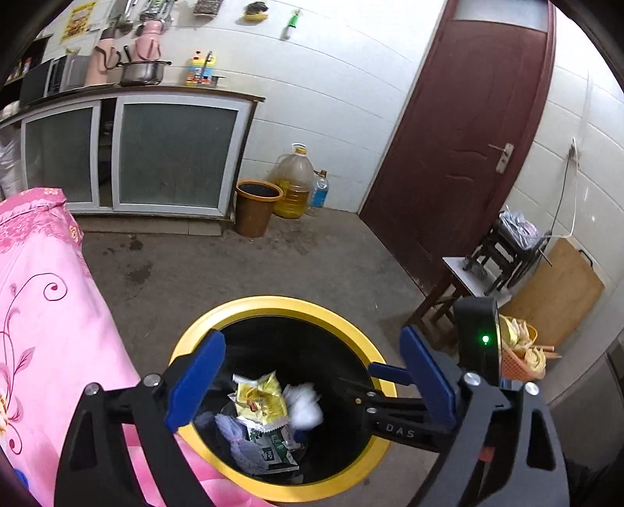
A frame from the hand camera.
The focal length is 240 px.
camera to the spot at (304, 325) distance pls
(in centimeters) 34.7 centimetres, roughly.
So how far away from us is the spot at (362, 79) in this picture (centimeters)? Depth: 133.3 centimetres.
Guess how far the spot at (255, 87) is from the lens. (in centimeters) Looks like 119.0 centimetres.
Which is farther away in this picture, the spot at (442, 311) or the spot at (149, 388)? The farther one is the spot at (442, 311).
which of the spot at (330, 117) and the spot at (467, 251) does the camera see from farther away The spot at (330, 117) sits farther back.
